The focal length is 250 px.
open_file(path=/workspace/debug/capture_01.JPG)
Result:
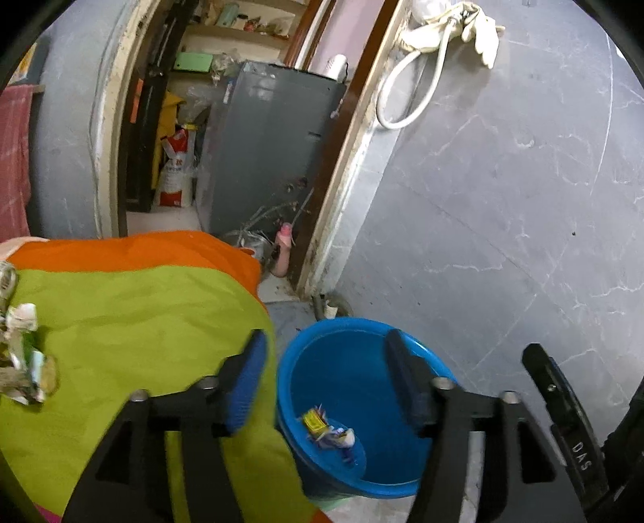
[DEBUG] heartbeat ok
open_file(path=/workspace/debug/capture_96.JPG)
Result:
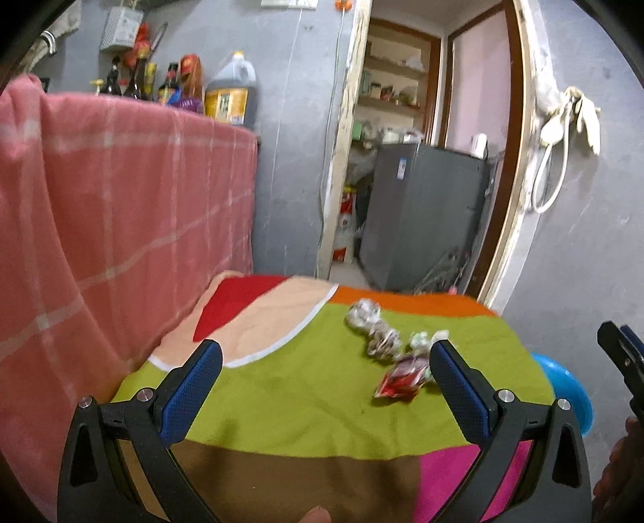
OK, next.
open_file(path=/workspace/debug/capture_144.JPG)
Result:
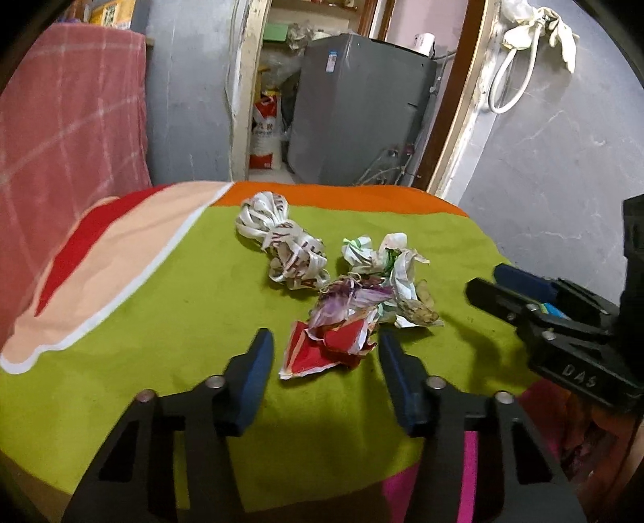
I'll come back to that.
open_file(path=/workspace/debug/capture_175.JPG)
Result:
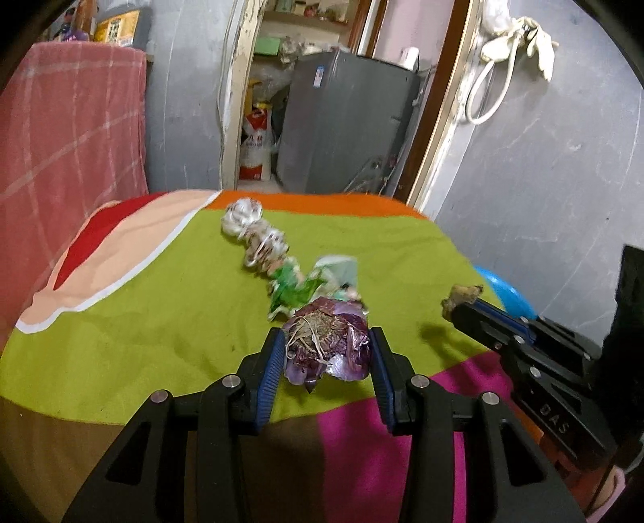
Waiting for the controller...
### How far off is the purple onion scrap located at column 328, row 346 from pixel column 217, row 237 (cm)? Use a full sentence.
Taking depth into account, pixel column 217, row 237 and the purple onion scrap located at column 328, row 346 are 17.1 cm apart.

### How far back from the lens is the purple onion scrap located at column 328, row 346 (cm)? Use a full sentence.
The estimated depth of the purple onion scrap located at column 328, row 346 from the camera is 10.2 cm.

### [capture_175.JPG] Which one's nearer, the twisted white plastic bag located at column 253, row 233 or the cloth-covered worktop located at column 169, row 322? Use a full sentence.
From the camera's viewpoint, the closer of the twisted white plastic bag located at column 253, row 233 and the cloth-covered worktop located at column 169, row 322 is the cloth-covered worktop.

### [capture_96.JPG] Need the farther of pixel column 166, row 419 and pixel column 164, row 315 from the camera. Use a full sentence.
Of the pair pixel column 166, row 419 and pixel column 164, row 315, the one farther out is pixel column 164, row 315.

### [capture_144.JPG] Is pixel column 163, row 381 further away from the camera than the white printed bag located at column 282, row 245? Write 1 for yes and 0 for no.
0

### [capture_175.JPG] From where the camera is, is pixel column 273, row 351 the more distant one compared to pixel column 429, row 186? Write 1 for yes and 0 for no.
0

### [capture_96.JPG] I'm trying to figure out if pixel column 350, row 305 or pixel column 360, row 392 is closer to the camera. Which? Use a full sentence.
When pixel column 350, row 305 and pixel column 360, row 392 are compared by distance to the camera, the closer is pixel column 360, row 392.

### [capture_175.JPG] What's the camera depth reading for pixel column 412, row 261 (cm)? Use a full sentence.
Pixel column 412, row 261 appears at a camera distance of 24.8 cm.

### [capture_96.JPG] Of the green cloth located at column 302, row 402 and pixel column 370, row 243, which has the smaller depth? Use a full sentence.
Between the green cloth located at column 302, row 402 and pixel column 370, row 243, the one that comes first in depth is the green cloth located at column 302, row 402.

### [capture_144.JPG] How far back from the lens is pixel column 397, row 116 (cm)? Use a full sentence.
The distance from the camera to pixel column 397, row 116 is 93.3 cm.

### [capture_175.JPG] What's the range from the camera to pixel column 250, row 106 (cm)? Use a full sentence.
The depth of pixel column 250, row 106 is 122.3 cm.

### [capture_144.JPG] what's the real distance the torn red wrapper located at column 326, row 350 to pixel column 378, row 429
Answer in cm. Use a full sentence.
The segment joining the torn red wrapper located at column 326, row 350 and pixel column 378, row 429 has a length of 4.9 cm.

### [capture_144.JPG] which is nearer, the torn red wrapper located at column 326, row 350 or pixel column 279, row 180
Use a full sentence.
Depth-wise, of the torn red wrapper located at column 326, row 350 and pixel column 279, row 180, the nearer is the torn red wrapper located at column 326, row 350.

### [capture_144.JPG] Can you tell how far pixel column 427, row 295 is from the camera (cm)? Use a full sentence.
Along the camera's viewing axis, pixel column 427, row 295 is 17.2 cm out.

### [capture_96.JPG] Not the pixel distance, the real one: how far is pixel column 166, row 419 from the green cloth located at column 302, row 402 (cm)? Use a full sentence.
The green cloth located at column 302, row 402 lies at a distance from pixel column 166, row 419 of about 15.4 cm.

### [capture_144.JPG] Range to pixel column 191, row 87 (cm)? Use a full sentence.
The estimated depth of pixel column 191, row 87 from the camera is 37.6 cm.

